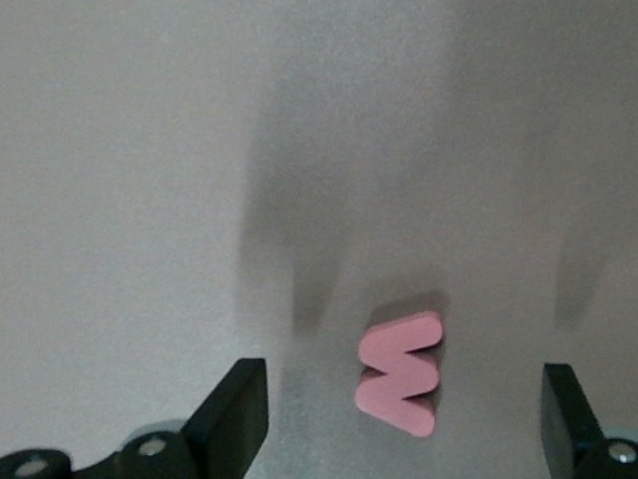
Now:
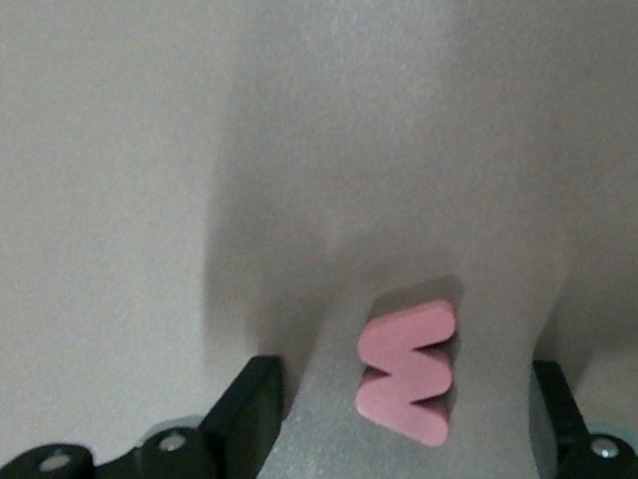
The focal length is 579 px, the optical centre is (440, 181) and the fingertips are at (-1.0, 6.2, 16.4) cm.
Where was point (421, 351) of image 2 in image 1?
[412, 354]
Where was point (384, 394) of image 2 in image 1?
[380, 391]
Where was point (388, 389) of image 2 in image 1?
[384, 386]
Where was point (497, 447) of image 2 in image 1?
[476, 438]
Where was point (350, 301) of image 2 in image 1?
[351, 310]
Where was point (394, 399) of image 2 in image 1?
[389, 395]
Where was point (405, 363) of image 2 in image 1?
[398, 364]
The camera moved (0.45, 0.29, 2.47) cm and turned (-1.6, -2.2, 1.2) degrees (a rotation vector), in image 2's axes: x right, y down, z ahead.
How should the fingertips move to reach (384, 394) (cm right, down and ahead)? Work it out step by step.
In image 1: (380, 391)
Lens distortion: small
Without the rotation = (380, 391) rotated by (1.6, 2.2, -1.2) degrees = (407, 373)
Parallax in x = 407 − 384 = 23 px
Pixels from centre = 407 − 440 = -33 px
Depth = (focal length × move right − pixels from centre × move ahead) / parallax = (579 × 0.45 − (-33) × 2.47) / 23 = (260.55 − (-81.51)) / 23 = 342.06 / 23 = 14.9 cm
Right of the camera = (x − centre x) × depth / focal length = (384 − 440) × 14.9 / 579 = -1.4 cm
Down from the camera = (y − centre y) × depth / focal length = (394 − 181) × 14.9 / 579 = 5.5 cm
Offset = (right, down, depth) − fingertips = (-1.4, 5.5, 14.9) − (-1.0, 6.2, 16.4) = (-0.4, -0.7, -1.5) cm
Between the fingers? yes
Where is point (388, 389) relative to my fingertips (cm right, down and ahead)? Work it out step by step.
In image 1: (384, 386)
Lens distortion: small
Without the rotation = (384, 386) rotated by (1.6, 2.2, -1.2) degrees = (411, 368)
Parallax in x = 411 − 388 = 23 px
Pixels from centre = 411 − 440 = -29 px
Depth = (focal length × move right − pixels from centre × move ahead) / parallax = (579 × 0.45 − (-29) × 2.47) / 23 = (260.55 − (-71.63)) / 23 = 332.18 / 23 = 14.4 cm
Right of the camera = (x − centre x) × depth / focal length = (388 − 440) × 14.4 / 579 = -1.3 cm
Down from the camera = (y − centre y) × depth / focal length = (389 − 181) × 14.4 / 579 = 5.2 cm
Offset = (right, down, depth) − fingertips = (-1.3, 5.2, 14.4) − (-1.0, 6.2, 16.4) = (-0.3, -1.0, -2.0) cm
Between the fingers? maybe
